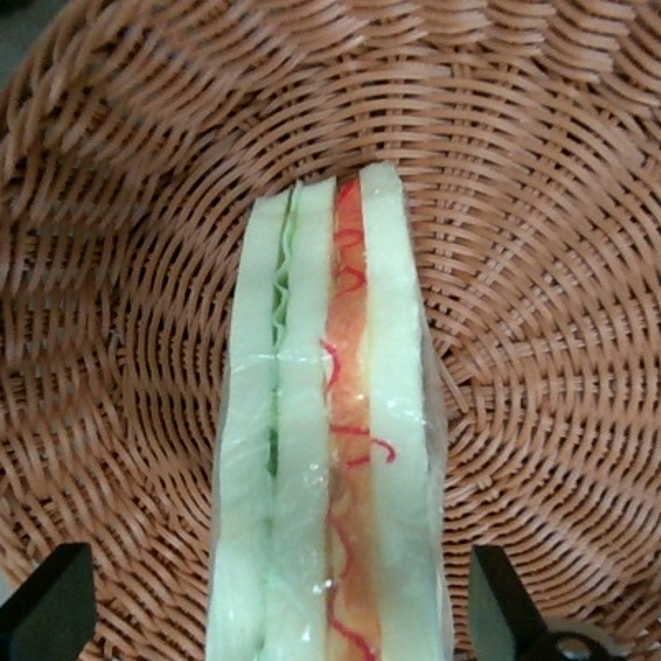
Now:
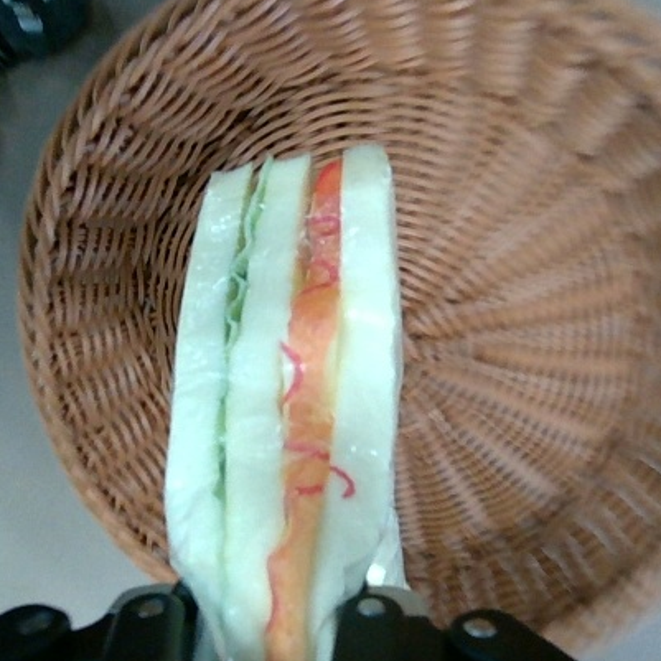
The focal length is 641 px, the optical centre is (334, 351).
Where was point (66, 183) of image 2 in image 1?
[11, 173]
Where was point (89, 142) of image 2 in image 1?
[45, 118]
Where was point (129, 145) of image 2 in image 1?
[99, 128]
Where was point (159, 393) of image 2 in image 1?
[124, 450]
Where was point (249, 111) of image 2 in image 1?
[259, 92]
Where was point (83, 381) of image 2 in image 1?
[25, 437]
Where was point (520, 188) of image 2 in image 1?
[599, 198]
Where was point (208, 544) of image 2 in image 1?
moved
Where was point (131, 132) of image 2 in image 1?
[102, 109]
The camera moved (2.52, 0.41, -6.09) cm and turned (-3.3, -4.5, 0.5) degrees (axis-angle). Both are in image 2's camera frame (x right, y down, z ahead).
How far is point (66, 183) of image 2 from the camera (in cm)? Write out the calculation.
Same point in image 1: (11, 173)
Lens distortion: small
With the camera's turn undone = (11, 173) rotated by (3.3, 4.5, -0.5) degrees = (65, 142)
Shift in y = 142 - 183 = -41 px
Pixels from centre = 142 - 351 = -209 px
Depth = (focal length * move down - pixels from centre * move ahead) / shift = (641 * 0.41 - (-209) * (-6.09)) / (-41) = (262.81 - 1272.81) / (-41) = -1010 / (-41) = 24.6 cm
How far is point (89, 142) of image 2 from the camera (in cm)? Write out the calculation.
Same point in image 1: (45, 118)
Lens distortion: small
With the camera's turn undone = (45, 118) rotated by (3.3, 4.5, -0.5) degrees = (96, 86)
Shift in y = 86 - 142 = -56 px
Pixels from centre = 86 - 351 = -265 px
Depth = (focal length * move down - pixels from centre * move ahead) / shift = (641 * 0.41 - (-265) * (-6.09)) / (-56) = (262.81 - 1613.85) / (-56) = -1351.04 / (-56) = 24.1 cm
